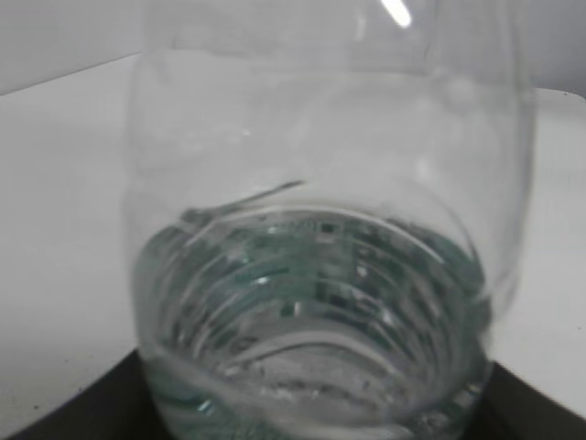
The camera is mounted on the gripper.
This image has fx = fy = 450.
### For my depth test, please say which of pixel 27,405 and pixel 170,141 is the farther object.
pixel 170,141

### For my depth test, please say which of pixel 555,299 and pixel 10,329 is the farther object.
pixel 555,299

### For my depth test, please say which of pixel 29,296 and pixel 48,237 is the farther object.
pixel 48,237

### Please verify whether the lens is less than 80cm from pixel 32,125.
yes

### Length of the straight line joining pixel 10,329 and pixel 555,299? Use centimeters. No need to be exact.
25cm

